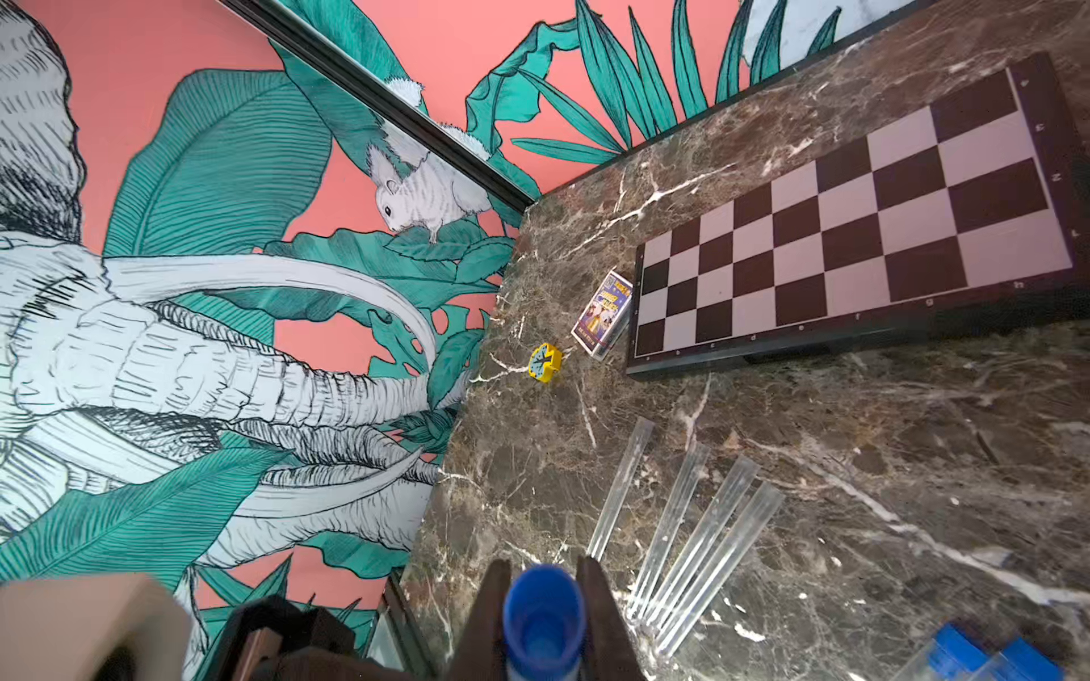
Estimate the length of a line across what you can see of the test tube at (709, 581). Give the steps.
Physical size ~ 14.9 cm
Edge pixels: (658, 653), (775, 488)
Size in the image = sqrt((775 - 658)**2 + (653 - 488)**2) = 202 px
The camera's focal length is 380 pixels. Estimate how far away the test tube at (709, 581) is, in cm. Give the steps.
Depth = focal length * physical size / size in the image = 380 * 14.9 / 202 = 28.0 cm
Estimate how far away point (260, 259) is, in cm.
58.0
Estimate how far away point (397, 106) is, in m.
0.662
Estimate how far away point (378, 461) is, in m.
0.686
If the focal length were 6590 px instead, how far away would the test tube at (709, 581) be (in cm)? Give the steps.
Depth = focal length * physical size / size in the image = 6590 * 14.9 / 202 = 486.1 cm
